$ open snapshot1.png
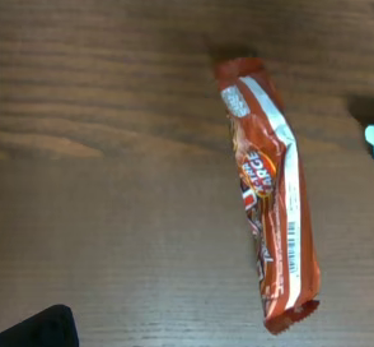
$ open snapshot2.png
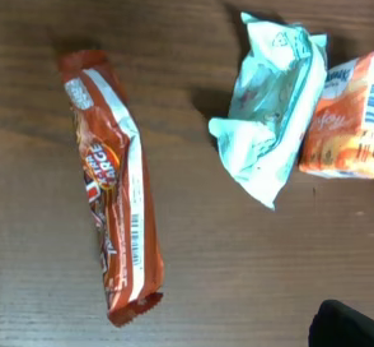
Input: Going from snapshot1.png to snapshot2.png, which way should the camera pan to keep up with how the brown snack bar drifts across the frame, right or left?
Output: left
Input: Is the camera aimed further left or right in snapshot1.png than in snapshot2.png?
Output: left
